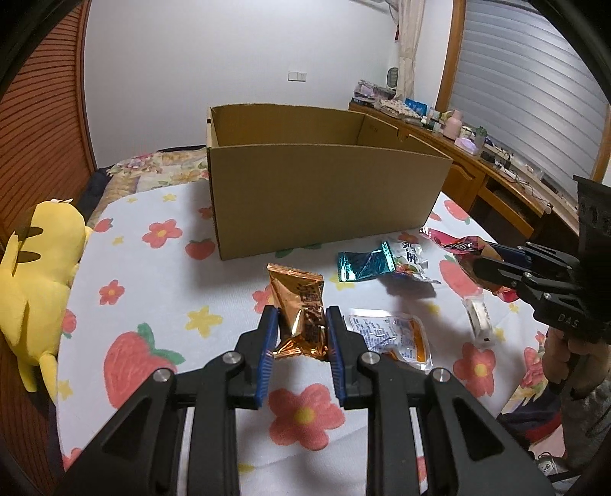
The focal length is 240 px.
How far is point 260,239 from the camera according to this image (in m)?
0.235

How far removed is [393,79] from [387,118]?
68.7cm

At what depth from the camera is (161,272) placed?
21.3 centimetres

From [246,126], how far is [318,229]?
237 mm

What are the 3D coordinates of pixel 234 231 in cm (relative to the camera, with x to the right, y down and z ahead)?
(-6.6, -2.1, 21.6)

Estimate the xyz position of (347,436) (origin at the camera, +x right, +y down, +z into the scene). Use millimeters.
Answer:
(31, 131, 128)

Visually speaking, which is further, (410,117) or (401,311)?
(410,117)

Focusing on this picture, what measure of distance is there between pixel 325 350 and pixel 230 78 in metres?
2.068

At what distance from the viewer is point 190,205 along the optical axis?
0.999ft

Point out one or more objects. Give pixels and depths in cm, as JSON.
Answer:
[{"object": "flowered bench", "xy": [160, 275], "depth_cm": 21.0}, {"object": "copper foil packet", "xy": [300, 305], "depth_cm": 12.2}]

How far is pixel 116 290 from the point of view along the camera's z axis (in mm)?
184

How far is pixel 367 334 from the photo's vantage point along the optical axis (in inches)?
7.07

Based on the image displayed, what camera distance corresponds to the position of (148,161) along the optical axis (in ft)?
3.083

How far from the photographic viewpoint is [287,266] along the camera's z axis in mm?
244

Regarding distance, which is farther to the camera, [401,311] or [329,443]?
[401,311]

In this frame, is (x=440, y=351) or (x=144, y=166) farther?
(x=144, y=166)

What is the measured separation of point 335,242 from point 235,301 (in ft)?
0.457

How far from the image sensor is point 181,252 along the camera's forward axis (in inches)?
9.35
